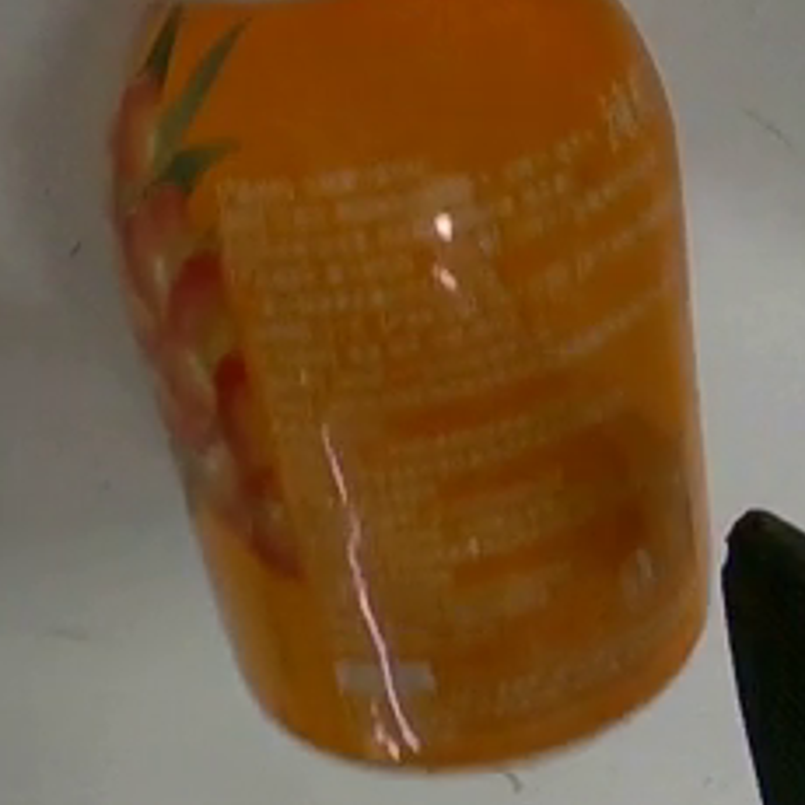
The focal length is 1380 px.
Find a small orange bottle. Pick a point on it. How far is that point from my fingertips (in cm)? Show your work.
Where the fingertips would meet: at (313, 527), depth ≈ 14.9 cm
Small orange bottle: at (421, 358), depth ≈ 13.0 cm
Forward = object depth − fingertip depth = 13.0 − 14.9 = -1.9 cm
Right of the fingertips ≈ 1.1 cm
Down from the fingertips ≈ -1.8 cm
Straight-line distance = √(forward² + right² + down²) = √((-1.9)² + 1.1² + (-1.8)²) = 2.8 cm
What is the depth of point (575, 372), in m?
0.136
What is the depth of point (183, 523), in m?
0.221
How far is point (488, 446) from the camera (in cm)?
13.5
